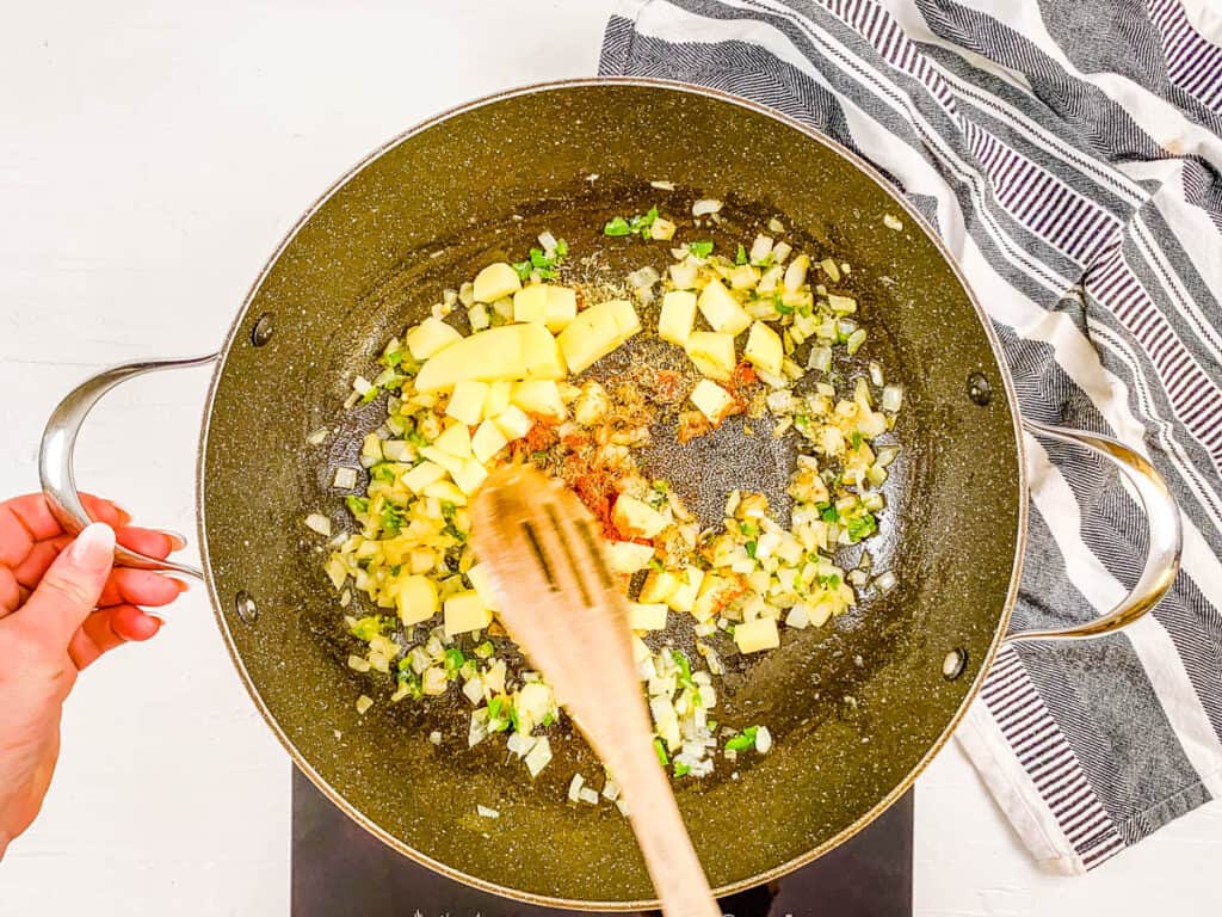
The camera sees the stainless steel pan handle at (65, 449) at a depth of 486 millimeters.
A grasp on the stainless steel pan handle at (65, 449) requires a jaw opening of about 70 millimeters.
